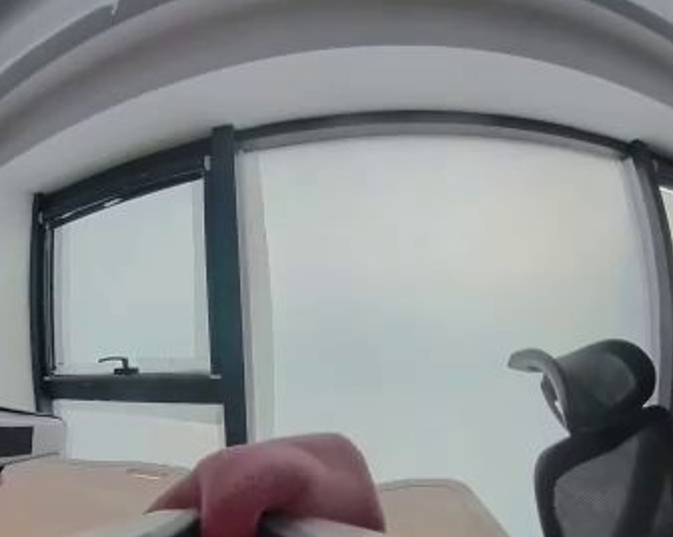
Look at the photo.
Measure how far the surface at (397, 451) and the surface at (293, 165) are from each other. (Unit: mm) about 1051 millimeters
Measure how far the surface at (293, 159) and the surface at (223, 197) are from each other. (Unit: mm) about 307 millimeters
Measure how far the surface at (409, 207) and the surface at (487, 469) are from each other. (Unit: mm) about 912 millimeters
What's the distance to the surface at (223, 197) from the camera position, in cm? about 99.0 centimeters
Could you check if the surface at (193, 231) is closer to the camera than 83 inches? yes
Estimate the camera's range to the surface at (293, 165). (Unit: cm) about 113.8 centimeters
